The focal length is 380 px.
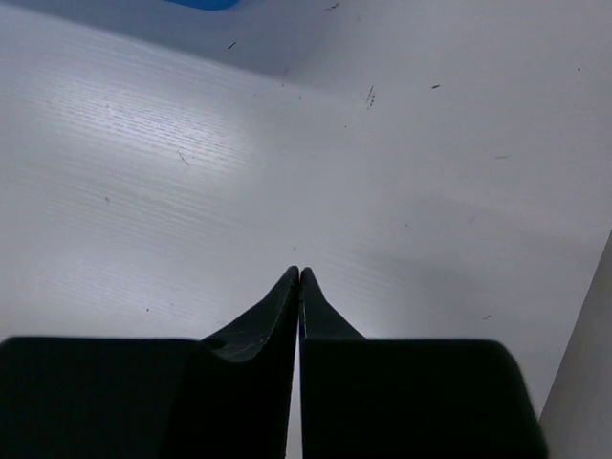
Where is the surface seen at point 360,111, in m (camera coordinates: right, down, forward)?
(0.037, -0.093, 0.303)

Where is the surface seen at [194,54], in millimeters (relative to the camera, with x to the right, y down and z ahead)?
(-95, -136, 294)

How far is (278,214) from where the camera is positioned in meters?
0.31

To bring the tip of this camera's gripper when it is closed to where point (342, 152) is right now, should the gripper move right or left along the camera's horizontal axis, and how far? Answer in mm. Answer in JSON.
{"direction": "right", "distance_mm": 29}

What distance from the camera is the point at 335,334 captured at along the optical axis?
0.08 metres

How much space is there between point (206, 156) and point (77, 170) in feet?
0.35

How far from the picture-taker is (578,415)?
327mm

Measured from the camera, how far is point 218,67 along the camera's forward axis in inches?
11.64

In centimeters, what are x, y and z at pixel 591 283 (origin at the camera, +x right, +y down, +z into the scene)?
(24.3, 5.0, 32.5)

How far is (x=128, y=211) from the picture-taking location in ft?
1.01

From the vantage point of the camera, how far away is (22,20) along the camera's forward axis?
0.29 meters

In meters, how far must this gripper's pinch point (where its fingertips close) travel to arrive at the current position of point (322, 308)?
0.05

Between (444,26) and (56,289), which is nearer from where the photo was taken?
(444,26)

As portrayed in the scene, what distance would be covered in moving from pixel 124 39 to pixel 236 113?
0.340ft

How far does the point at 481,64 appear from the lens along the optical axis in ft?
0.98

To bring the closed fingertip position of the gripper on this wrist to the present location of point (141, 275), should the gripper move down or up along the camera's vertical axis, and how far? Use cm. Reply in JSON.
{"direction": "down", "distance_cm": 2.2}

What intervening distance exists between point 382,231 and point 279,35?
177mm

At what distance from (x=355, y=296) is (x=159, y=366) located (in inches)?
11.71

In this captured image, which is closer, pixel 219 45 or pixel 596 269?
pixel 219 45

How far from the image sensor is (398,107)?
0.30m

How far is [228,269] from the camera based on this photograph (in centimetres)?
31.7

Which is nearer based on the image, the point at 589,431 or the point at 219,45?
the point at 219,45

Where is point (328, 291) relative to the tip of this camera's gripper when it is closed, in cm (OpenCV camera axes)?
(1.8, 3.6, 17.2)

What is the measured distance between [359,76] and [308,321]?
255 millimetres

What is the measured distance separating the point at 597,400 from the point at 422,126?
275 mm
